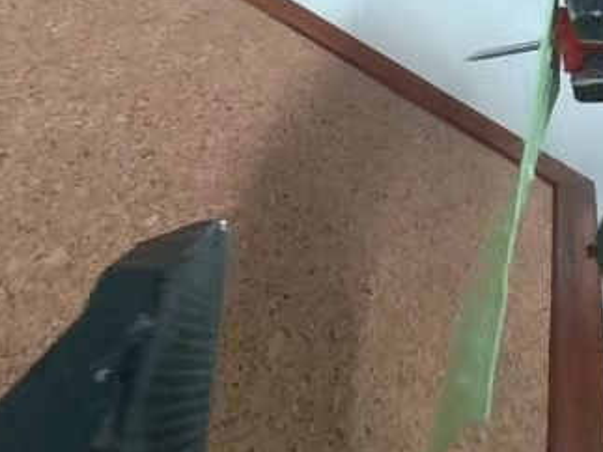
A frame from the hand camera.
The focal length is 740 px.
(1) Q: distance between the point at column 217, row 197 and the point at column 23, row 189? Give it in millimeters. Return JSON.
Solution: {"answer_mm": 46}
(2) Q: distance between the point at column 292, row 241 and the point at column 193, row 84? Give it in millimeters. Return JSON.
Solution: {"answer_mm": 62}
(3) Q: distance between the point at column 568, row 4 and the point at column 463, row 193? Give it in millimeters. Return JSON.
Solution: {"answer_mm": 166}
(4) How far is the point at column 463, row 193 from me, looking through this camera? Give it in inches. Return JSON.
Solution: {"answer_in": 9.4}
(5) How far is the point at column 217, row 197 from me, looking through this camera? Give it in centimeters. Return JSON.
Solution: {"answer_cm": 18.7}
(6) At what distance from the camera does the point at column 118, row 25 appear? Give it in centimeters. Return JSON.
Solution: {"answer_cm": 22.3}
